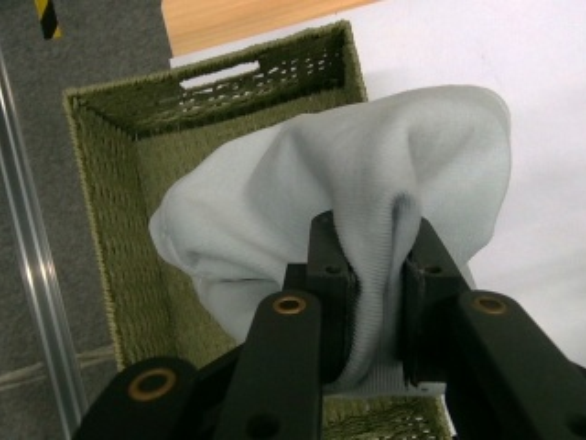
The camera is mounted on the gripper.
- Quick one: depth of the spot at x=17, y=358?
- Looks like 48.9 inches.
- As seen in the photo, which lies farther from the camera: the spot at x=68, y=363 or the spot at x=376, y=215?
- My answer is the spot at x=68, y=363.
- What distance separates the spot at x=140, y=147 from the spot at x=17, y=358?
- I get 44.0 inches.
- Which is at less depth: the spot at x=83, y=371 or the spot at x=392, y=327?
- The spot at x=392, y=327, by the look of it.
